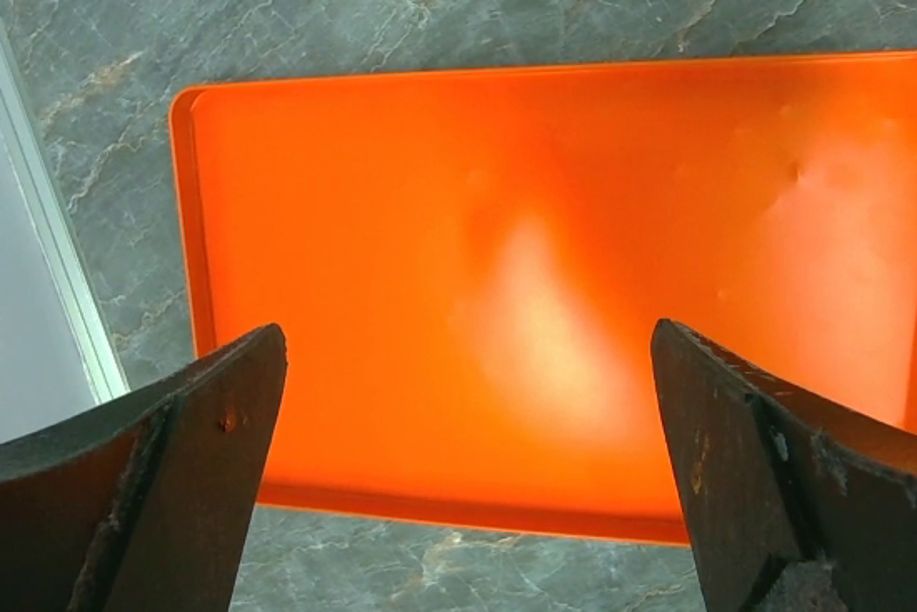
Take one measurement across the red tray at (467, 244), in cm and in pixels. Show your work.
Real size ≈ 20.9 cm
Opposite edges: (574, 65), (593, 536)
Size in the image = √((593 − 574)² + (536 − 65)²) = 471 px
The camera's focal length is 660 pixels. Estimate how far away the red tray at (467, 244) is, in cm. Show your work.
Distance from the camera = focal length × real size ÷ size in the image = 660 × 20.9 ÷ 471 = 29.3 cm
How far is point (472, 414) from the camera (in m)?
0.302
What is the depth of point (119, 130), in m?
0.314
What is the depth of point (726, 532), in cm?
10.6
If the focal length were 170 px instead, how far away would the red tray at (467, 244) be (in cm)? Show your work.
Distance from the camera = focal length × real size ÷ size in the image = 170 × 20.9 ÷ 471 = 7.5 cm
